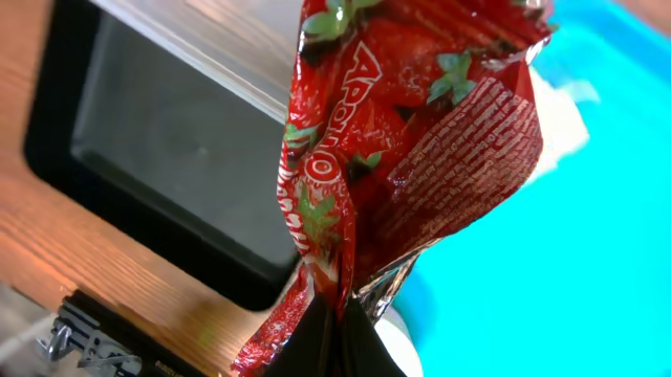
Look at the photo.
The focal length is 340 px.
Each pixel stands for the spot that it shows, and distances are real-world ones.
Pixel (137,75) lies at a distance from pixel (187,66) of about 5.1 cm.
The camera's distance to pixel (187,66) comes out to 28.9 cm.
Of pixel (207,290) and pixel (489,302), the camera is farther from pixel (207,290).
The camera sees pixel (622,311) at a depth of 27.4 cm.
In camera coordinates, pixel (195,97) has a depth of 29.6 cm.
Of pixel (334,311) and pixel (137,75), the one nearer the lens is pixel (334,311).
